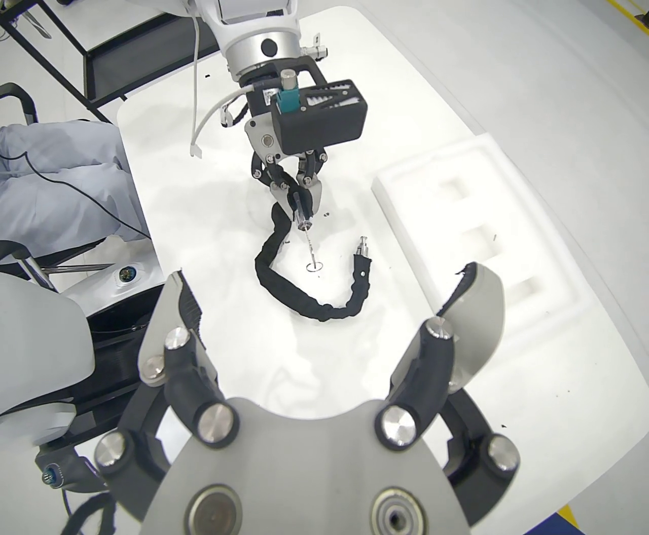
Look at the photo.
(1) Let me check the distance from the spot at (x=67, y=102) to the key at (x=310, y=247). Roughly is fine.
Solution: ~210 cm
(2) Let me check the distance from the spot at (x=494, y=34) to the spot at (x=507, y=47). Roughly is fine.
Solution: ~12 cm
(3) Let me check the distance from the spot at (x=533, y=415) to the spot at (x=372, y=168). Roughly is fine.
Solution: ~45 cm
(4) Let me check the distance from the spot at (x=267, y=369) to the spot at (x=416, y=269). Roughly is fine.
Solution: ~27 cm
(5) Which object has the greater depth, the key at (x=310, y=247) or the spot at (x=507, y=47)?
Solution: That would be the spot at (x=507, y=47).
